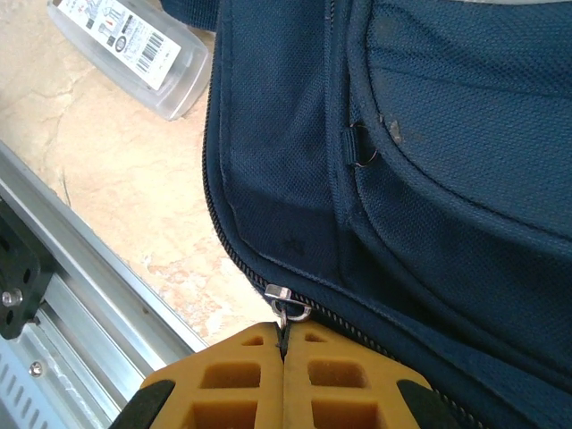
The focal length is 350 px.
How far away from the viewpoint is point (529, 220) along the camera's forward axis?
7.1 centimetres

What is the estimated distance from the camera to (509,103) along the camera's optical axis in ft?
0.236

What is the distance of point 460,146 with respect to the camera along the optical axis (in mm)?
76

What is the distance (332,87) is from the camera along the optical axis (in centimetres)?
9.1

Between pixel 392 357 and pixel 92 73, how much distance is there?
241 mm

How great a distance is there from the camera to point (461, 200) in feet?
0.251

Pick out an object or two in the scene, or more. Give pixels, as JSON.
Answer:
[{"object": "clear labelled box", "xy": [133, 54]}]

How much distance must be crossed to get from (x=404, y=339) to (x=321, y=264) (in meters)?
0.029

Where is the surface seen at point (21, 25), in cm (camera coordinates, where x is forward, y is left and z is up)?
(25.8, 19.8, 14.0)

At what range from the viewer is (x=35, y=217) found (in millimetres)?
243

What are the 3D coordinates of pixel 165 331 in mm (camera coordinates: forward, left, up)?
(191, 67, -64)

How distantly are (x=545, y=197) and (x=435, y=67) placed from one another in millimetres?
36

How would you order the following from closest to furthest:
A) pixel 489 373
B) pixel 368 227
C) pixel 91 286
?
pixel 489 373 → pixel 368 227 → pixel 91 286

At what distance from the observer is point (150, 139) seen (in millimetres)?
199

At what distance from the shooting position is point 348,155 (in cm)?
9.1

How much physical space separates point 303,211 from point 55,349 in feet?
0.738

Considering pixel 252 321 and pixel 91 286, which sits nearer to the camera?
pixel 252 321
